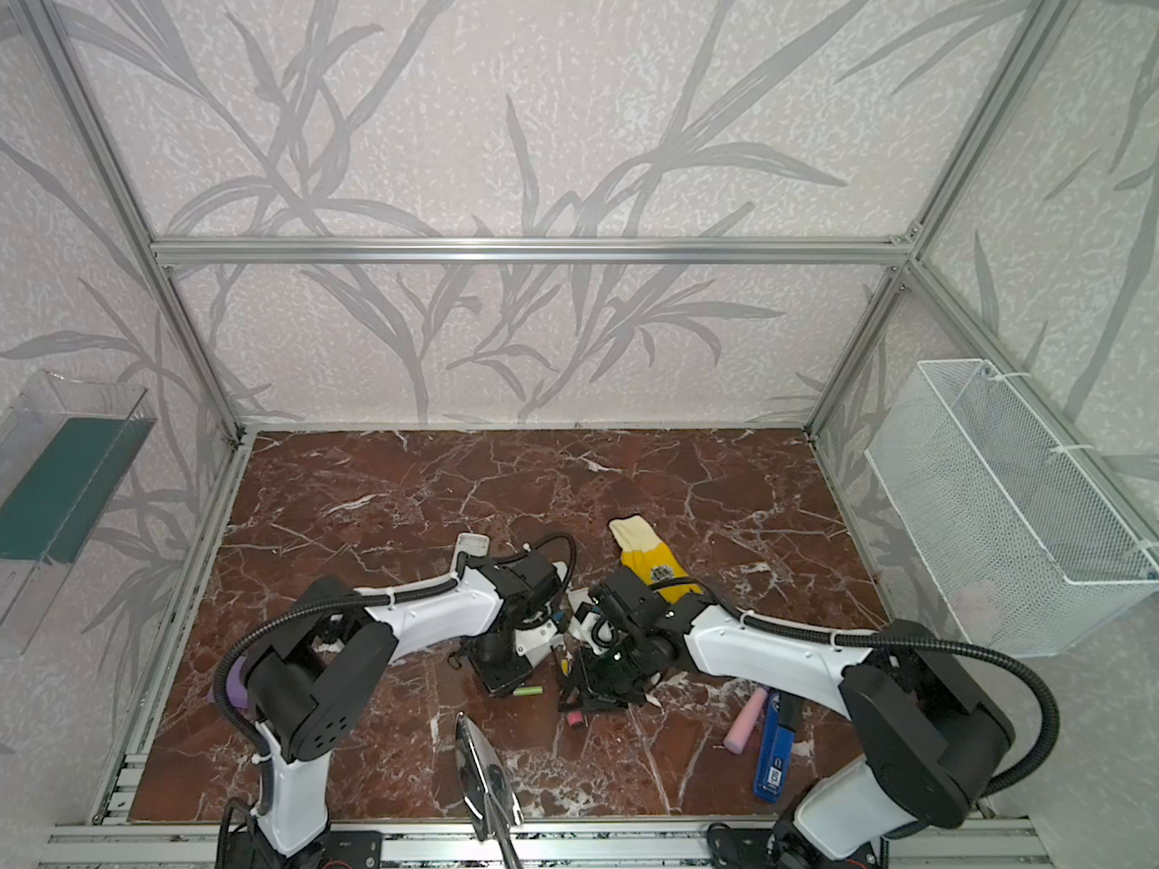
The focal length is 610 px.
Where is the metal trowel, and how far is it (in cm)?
(491, 800), 80.8 cm
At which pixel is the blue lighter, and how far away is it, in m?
(775, 748), 0.808 m
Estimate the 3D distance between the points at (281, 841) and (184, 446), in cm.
75.2
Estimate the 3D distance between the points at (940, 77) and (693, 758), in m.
0.969
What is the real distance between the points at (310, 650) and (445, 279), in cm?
71.2
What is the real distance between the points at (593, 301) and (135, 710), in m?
0.994
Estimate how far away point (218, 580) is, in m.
1.025
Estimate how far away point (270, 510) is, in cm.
112.3
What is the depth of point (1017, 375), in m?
0.789
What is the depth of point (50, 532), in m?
0.621
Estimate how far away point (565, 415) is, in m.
1.279
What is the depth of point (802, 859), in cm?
65.6
